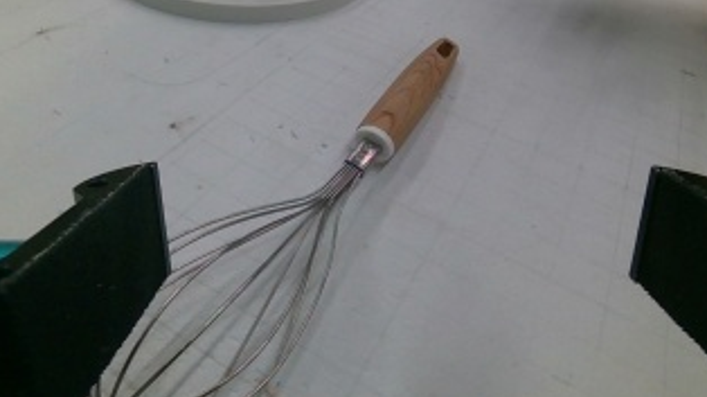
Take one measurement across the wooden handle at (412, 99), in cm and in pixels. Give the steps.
True size ≈ 2.2 cm
Opposite edges: (393, 84), (426, 111)
Apparent size = √((426 − 393)² + (111 − 84)²) = 43 px
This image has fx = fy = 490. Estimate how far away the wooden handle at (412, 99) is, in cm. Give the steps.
Depth = focal length × true size ÷ apparent size = 490 × 2.2 ÷ 43 = 25.1 cm
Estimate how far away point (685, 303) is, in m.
0.08
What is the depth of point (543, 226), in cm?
22.2
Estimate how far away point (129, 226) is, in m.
0.08
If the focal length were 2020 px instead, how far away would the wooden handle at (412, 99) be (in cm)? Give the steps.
Depth = focal length × true size ÷ apparent size = 2020 × 2.2 ÷ 43 = 103.3 cm
